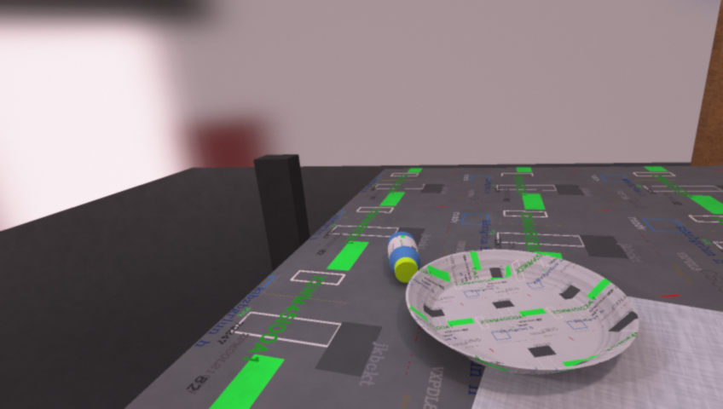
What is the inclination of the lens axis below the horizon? 18 deg
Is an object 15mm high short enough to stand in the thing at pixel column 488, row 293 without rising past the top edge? yep
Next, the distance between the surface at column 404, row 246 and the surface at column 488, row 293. 121mm
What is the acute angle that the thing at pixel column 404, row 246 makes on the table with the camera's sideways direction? 89 deg
